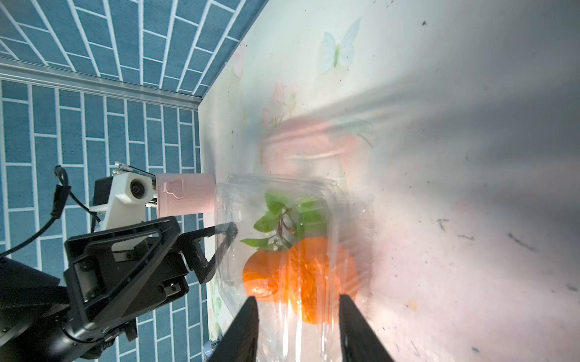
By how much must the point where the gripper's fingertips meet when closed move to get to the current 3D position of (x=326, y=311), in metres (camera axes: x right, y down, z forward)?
(0.022, 0.025, 0.038)

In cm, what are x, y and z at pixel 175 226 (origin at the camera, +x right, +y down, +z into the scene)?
(-9.7, 3.0, 16.9)

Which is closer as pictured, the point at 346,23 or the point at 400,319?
the point at 400,319

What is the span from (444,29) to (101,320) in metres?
0.27

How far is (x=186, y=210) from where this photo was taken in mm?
449

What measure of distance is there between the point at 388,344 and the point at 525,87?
0.529 ft

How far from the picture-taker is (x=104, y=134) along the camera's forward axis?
1.706 feet

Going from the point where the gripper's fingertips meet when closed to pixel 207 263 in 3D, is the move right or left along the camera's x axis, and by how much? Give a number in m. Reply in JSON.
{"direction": "left", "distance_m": 0.105}

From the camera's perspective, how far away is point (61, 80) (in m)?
0.46

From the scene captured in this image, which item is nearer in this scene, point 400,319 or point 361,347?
point 361,347

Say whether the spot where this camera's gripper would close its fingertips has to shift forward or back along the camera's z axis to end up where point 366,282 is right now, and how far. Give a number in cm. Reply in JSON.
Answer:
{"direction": "forward", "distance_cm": 6.4}

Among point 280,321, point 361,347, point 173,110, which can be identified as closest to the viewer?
point 361,347

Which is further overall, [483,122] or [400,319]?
[400,319]

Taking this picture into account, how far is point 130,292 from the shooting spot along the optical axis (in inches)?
5.80

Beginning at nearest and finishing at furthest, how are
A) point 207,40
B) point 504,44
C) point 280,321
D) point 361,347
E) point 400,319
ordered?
point 361,347, point 504,44, point 400,319, point 280,321, point 207,40

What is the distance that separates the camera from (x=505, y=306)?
0.10 m

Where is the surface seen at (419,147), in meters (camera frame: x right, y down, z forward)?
(0.079, -0.023, 0.126)

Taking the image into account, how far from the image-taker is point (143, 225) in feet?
0.53

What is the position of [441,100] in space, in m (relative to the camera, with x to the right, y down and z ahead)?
(0.085, -0.046, 0.116)

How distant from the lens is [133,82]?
524mm

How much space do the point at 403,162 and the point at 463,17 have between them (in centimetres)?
7.6

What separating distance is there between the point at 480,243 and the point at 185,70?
1.913 ft

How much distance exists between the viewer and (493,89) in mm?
99

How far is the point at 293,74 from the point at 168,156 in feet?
1.73

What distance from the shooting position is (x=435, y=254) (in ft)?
0.40

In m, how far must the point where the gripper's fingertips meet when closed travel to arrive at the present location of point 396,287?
0.09

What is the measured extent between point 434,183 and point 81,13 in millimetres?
518
